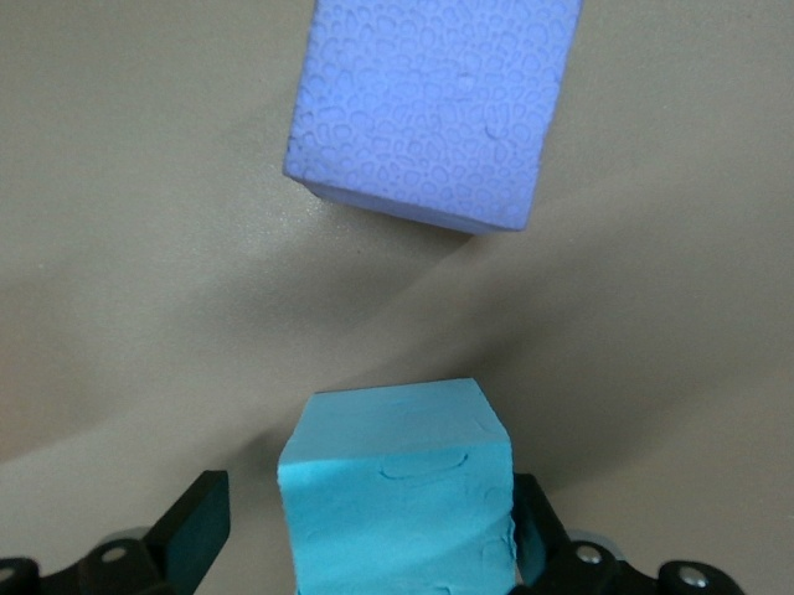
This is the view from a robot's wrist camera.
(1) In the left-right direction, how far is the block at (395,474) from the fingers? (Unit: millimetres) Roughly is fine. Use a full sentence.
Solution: The TCP must translate sideways to align with the block at (395,474), by 9 millimetres to the right.
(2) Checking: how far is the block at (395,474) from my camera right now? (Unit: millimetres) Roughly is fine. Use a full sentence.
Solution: The estimated depth of the block at (395,474) from the camera is 122 millimetres.
